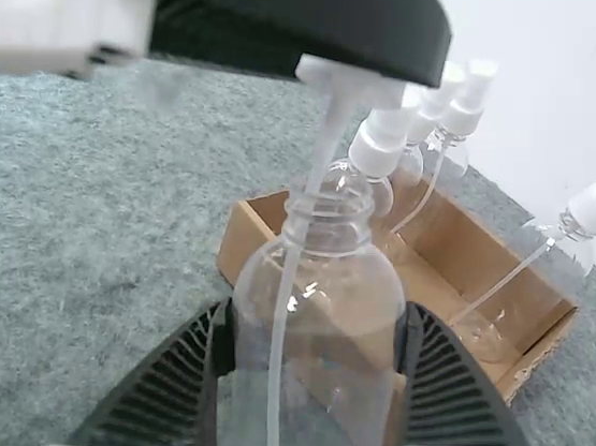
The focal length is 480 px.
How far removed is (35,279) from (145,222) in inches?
2.61

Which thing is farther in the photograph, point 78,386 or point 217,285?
point 217,285

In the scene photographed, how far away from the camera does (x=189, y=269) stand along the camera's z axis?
0.911 ft

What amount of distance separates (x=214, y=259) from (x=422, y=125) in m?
0.141

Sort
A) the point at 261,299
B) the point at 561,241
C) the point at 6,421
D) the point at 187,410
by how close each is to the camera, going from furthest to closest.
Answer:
the point at 561,241, the point at 6,421, the point at 261,299, the point at 187,410

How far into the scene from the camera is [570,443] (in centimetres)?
28.0

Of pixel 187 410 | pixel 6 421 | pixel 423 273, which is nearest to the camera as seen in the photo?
pixel 187 410

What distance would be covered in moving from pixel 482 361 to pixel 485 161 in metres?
0.260

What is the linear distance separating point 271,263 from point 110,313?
0.158m

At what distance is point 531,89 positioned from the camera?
44.1 centimetres

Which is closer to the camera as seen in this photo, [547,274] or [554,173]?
[547,274]

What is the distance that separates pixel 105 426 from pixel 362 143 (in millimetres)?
160

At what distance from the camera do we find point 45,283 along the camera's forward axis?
24.6 centimetres

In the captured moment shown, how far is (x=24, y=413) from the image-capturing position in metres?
0.204

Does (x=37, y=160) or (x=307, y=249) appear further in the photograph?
(x=37, y=160)

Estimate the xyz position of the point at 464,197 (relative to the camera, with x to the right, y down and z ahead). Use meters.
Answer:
(0.156, -0.024, 0.448)

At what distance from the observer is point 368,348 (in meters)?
0.114

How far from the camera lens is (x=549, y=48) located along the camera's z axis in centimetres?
41.9

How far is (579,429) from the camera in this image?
0.289m

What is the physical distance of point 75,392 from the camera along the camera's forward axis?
21.5cm

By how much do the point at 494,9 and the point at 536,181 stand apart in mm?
167

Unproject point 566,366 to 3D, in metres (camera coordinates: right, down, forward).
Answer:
(0.181, 0.097, 0.322)

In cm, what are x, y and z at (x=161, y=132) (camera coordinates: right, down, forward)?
(-9.9, -6.6, 35.5)
